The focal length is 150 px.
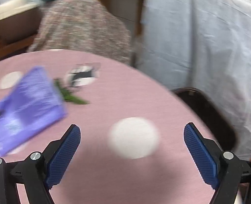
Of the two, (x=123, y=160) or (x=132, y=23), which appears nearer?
(x=123, y=160)

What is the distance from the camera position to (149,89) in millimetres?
292

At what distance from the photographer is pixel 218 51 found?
0.413m

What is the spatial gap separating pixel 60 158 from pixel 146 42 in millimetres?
665

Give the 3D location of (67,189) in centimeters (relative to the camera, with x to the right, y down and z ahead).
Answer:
(-7.3, 11.2, 15.6)

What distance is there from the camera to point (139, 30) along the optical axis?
962 mm

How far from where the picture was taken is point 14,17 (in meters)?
0.401

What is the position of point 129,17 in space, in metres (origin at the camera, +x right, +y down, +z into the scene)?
(0.021, -0.622, 0.989)

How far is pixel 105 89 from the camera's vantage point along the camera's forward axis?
0.942 ft

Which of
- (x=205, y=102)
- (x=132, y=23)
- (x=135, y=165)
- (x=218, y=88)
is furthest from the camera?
(x=132, y=23)

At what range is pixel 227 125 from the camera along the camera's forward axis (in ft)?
1.381

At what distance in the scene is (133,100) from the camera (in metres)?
0.269

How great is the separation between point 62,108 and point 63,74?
116mm

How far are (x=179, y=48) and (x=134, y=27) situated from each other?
0.564 meters

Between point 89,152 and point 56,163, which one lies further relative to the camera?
point 89,152

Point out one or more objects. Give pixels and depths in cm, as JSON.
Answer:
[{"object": "white sheet", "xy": [217, 42], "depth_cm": 40.5}, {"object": "purple packet", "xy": [26, 111], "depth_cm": 19.7}, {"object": "pink dotted worktop", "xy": [106, 189], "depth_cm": 16.2}]

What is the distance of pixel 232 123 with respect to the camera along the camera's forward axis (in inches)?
17.44

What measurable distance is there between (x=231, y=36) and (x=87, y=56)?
449mm
